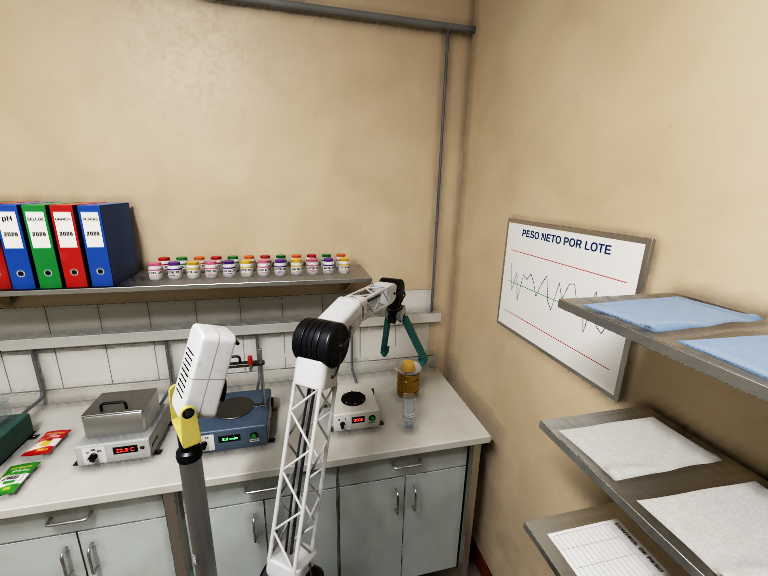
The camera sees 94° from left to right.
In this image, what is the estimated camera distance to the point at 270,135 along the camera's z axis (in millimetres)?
1615

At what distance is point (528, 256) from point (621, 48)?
65.1 cm

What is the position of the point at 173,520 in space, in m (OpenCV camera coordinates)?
(-0.768, 0.848, 1.316)

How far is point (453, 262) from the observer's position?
1990 mm

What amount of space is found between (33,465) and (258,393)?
78.4cm

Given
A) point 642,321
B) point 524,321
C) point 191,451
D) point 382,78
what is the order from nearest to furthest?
point 642,321 < point 191,451 < point 524,321 < point 382,78

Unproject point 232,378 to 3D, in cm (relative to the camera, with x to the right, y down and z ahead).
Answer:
(-77.7, 46.4, 185.1)

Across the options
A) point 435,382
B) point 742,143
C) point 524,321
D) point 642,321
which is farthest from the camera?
point 435,382

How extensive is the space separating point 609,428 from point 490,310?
2.794ft

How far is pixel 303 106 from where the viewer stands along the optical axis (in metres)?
1.615

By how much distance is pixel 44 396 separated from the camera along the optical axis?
166.3 cm

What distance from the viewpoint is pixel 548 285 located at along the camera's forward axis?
48.84 inches

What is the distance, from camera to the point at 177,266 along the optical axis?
1.475m

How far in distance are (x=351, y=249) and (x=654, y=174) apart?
4.158 ft

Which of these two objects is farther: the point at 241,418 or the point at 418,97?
the point at 418,97

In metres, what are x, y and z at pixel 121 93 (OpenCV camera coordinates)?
(-1.054, -0.781, 1.450)

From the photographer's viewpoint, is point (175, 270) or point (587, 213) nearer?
point (587, 213)

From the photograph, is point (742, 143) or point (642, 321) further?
point (742, 143)

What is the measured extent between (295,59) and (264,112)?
0.855 feet

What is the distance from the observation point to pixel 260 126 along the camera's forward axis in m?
1.596

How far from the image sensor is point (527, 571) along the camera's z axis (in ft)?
4.765

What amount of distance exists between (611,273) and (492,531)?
1.403 metres

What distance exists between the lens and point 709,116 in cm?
75.4
